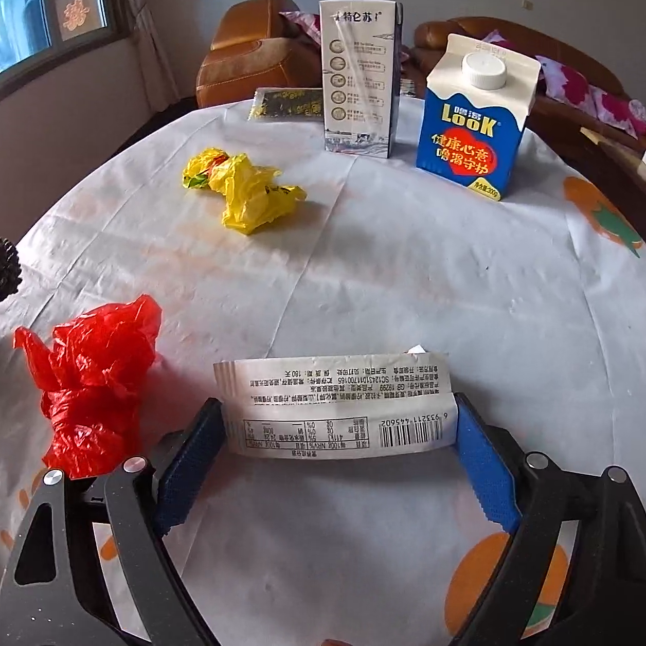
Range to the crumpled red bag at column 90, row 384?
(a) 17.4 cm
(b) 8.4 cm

b

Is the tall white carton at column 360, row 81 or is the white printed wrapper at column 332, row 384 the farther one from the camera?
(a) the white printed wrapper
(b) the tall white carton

b

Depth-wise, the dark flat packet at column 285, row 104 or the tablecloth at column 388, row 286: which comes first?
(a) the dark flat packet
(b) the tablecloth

b

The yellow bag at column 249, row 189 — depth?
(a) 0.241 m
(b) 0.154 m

b

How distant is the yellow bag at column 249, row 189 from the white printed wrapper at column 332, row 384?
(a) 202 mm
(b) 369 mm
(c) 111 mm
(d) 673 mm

c

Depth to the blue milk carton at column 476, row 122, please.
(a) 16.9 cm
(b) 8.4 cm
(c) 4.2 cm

a

